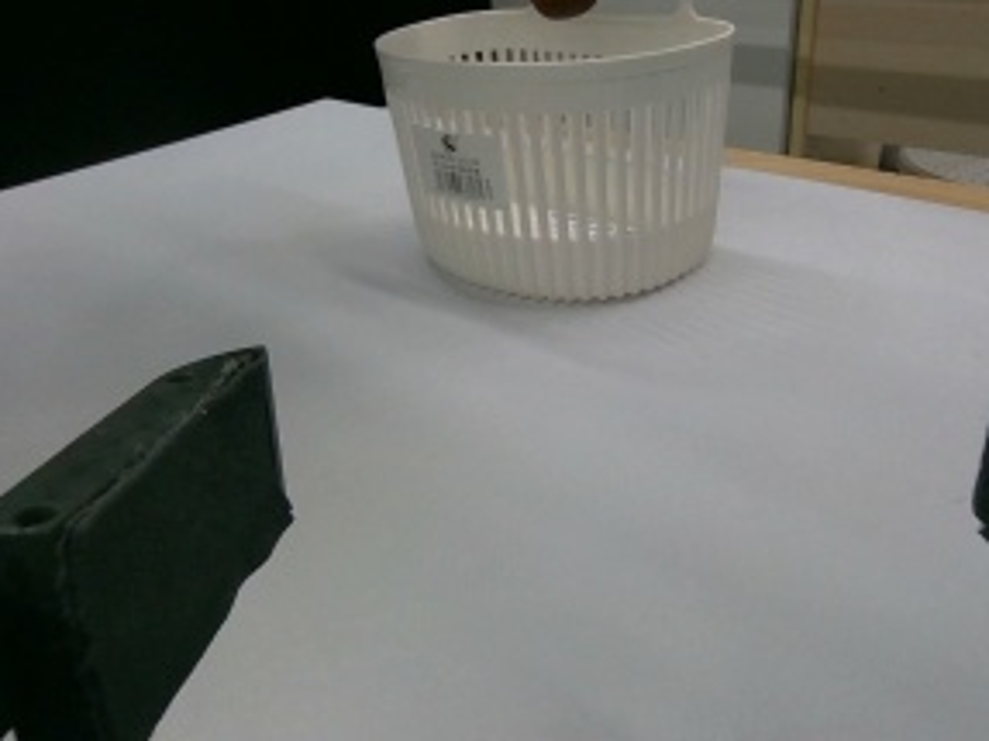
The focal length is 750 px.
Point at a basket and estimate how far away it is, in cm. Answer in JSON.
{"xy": [563, 149], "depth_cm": 28.4}
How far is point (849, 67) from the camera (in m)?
1.38
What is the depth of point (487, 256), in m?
0.32
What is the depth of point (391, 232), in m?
0.40
